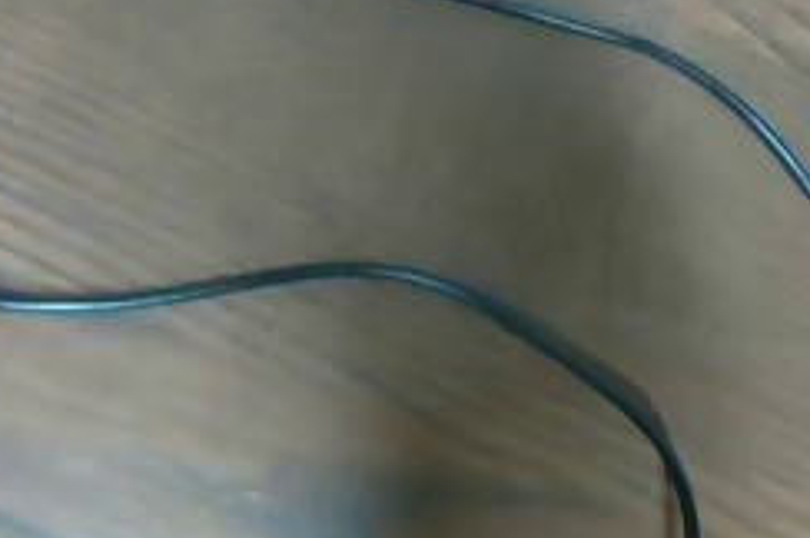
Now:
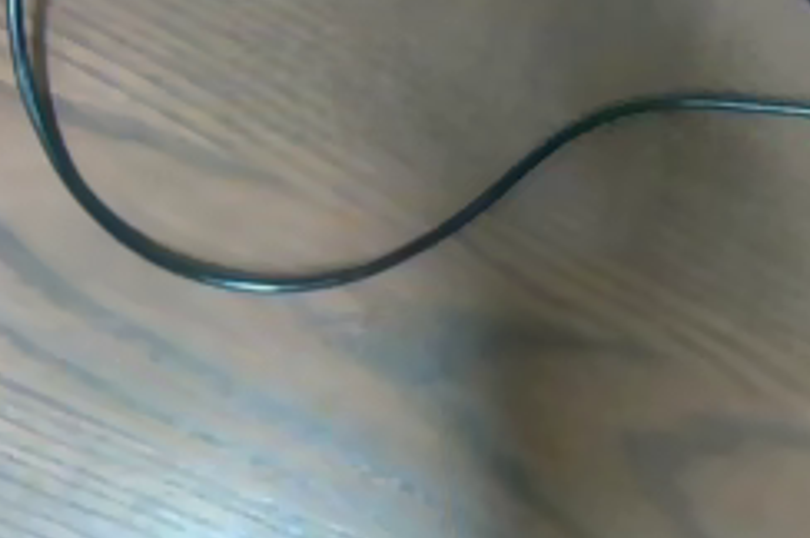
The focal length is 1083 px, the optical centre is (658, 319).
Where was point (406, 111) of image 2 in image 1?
[309, 243]
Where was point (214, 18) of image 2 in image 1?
[84, 148]
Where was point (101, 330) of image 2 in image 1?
out of view
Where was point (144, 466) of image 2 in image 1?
out of view
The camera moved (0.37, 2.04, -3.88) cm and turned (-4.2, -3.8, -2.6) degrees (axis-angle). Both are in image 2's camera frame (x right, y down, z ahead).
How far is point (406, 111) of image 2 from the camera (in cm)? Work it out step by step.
Match in image 1: (309, 243)
Lens distortion: small
With the camera's turn undone = (309, 243) rotated by (4.2, 3.8, 2.6) degrees = (390, 151)
Shift in y = 151 - 111 = 40 px
Pixels from centre = 151 - 319 = -168 px
Depth = (focal length * move down - pixels from centre * move ahead) / shift = (1083 * 2.04 - (-168) * (-3.88)) / 40 = (2209.32 - 651.84) / 40 = 1557.48 / 40 = 38.9 cm
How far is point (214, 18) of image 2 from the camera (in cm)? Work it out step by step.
Match in image 1: (84, 148)
Lens distortion: small
With the camera's turn undone = (84, 148) rotated by (4.2, 3.8, 2.6) degrees = (175, 48)
Shift in x = 175 - 214 = -39 px
Pixels from centre = 175 - 658 = -483 px
Depth = (focal length * move right - pixels from centre * move ahead) / shift = (1083 * 0.37 - (-483) * (-3.88)) / (-39) = (400.71 - 1874.04) / (-39) = -1473.33 / (-39) = 37.8 cm
